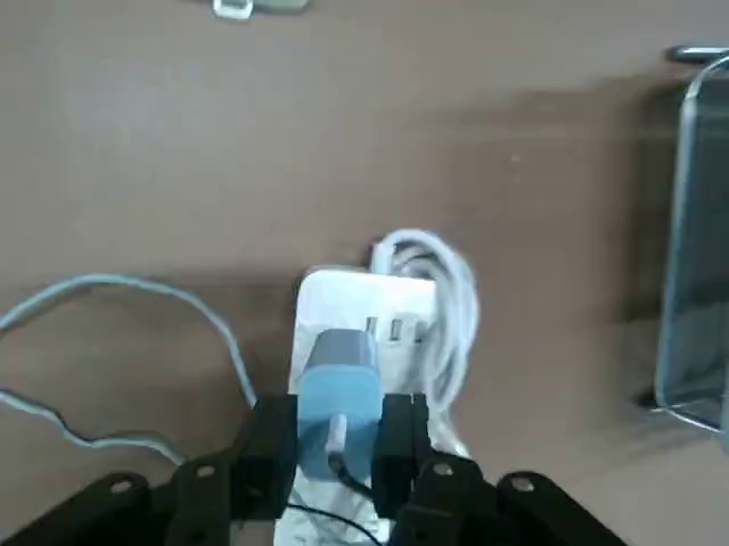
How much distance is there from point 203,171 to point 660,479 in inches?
18.51

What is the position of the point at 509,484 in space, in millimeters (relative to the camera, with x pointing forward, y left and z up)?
(96, -31, -45)

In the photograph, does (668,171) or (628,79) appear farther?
(668,171)

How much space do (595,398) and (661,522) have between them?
0.178 metres

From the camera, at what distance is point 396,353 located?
0.239 meters

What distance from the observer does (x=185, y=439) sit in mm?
250

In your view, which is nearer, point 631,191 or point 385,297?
point 385,297

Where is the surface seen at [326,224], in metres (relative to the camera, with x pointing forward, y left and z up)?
(0.256, 0.024, 0.031)

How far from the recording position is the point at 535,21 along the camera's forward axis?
10.96 inches

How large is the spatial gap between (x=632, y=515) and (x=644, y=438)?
7.8 centimetres

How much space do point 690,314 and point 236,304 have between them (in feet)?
1.059

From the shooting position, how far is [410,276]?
24.3 cm

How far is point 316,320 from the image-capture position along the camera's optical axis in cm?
23.4

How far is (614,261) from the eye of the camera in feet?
1.111

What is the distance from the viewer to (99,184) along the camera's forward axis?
0.214 m

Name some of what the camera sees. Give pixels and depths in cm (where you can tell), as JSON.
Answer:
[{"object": "slack cable", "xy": [91, 279]}, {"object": "charger", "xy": [342, 380], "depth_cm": 13.2}]

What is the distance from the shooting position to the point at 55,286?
21.5cm

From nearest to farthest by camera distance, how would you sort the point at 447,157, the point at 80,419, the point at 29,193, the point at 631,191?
the point at 29,193
the point at 80,419
the point at 447,157
the point at 631,191
